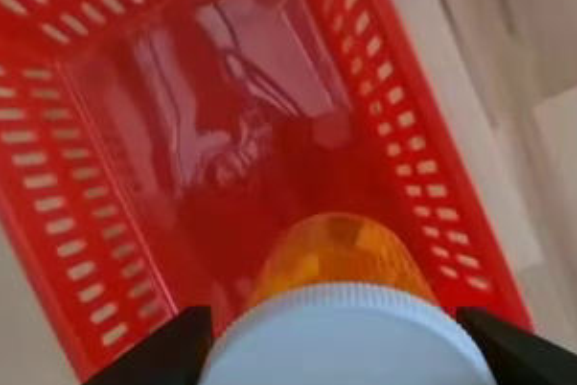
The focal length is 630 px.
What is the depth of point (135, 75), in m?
0.21
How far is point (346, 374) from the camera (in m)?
0.08
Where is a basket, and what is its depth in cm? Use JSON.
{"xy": [163, 46], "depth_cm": 20.9}
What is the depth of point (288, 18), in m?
0.20
